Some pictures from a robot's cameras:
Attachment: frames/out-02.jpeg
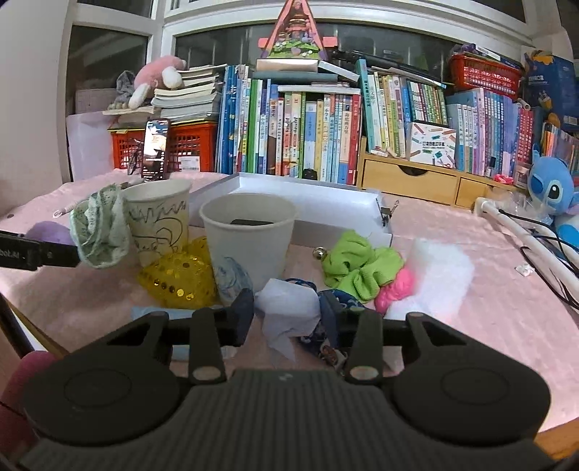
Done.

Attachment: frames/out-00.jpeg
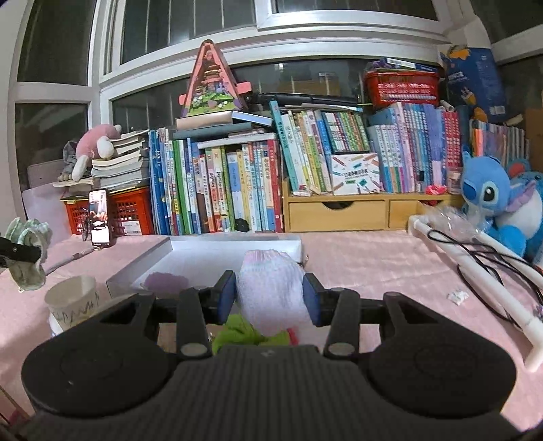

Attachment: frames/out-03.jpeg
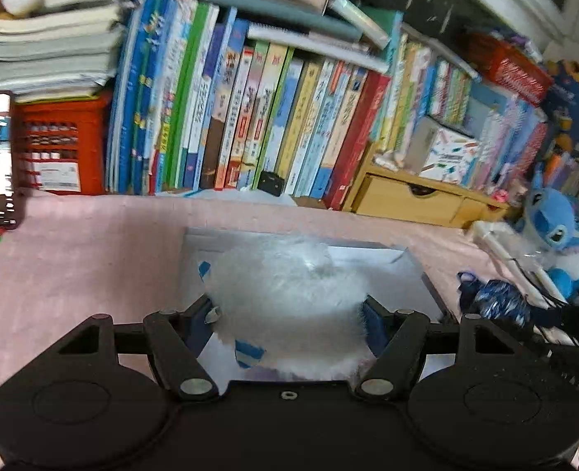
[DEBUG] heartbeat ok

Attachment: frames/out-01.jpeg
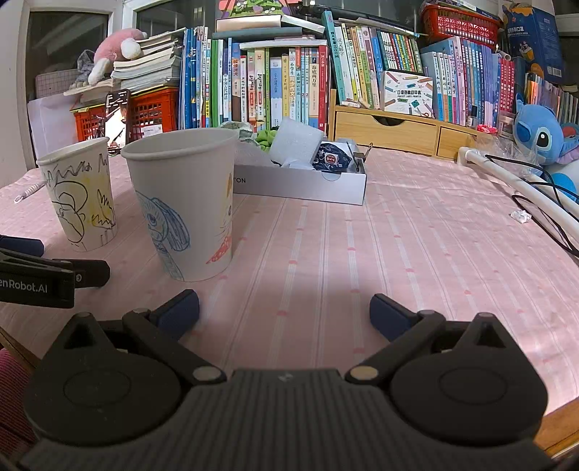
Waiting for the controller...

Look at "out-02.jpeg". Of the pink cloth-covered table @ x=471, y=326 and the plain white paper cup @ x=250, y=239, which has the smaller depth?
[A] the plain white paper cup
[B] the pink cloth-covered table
[A]
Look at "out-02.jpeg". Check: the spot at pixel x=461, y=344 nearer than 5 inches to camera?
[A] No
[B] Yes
[B]
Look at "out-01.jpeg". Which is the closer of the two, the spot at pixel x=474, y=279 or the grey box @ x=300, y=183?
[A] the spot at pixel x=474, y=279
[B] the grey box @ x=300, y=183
[A]
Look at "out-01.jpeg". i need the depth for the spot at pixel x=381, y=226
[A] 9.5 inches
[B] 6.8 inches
[A]
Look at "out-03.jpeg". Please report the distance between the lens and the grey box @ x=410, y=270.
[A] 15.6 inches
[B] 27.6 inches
[A]
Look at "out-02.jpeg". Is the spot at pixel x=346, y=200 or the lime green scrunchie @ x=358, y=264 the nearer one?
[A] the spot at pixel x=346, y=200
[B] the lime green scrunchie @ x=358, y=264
[B]
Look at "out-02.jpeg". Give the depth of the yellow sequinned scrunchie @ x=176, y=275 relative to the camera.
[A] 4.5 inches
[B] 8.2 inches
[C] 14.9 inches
[B]
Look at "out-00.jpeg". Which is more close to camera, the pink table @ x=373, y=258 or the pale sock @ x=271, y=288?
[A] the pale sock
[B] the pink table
[A]
